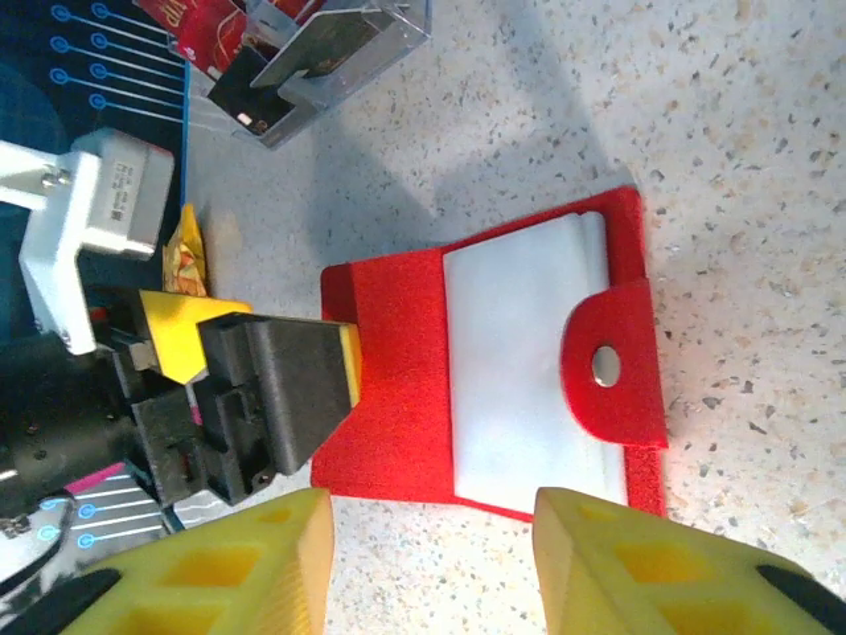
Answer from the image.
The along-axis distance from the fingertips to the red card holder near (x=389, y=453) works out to 10.8 cm.
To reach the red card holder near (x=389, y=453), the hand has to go left.
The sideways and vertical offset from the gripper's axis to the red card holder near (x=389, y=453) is 1.7 cm to the left and 7.8 cm down.
